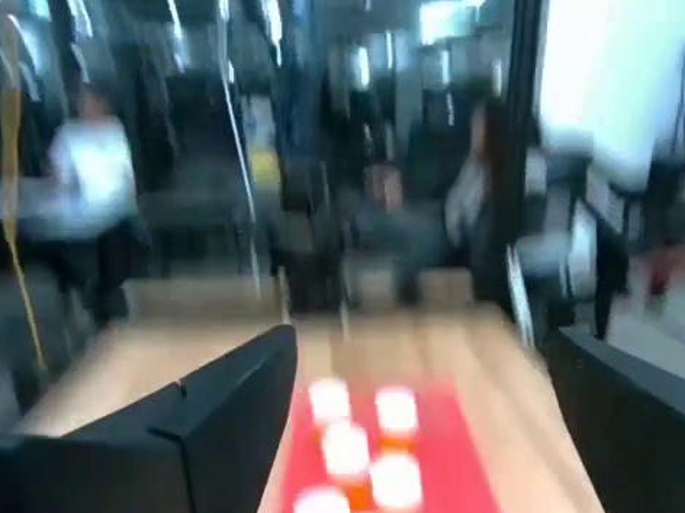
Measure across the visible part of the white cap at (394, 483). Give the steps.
True size ≈ 4.5 cm
Edge pixels: (371, 486), (420, 481)
Apparent size = √((420 - 371)² + (486 - 481)²) = 49 px
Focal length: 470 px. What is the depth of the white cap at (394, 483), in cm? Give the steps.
Depth = focal length × true size / apparent size = 470 × 4.5 / 49 = 43.2 cm
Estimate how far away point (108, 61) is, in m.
1.801
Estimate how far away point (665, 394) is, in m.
0.069
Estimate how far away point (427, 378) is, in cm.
72.2
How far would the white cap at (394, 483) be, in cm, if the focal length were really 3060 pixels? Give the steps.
Depth = focal length × true size / apparent size = 3060 × 4.5 / 49 = 281.0 cm
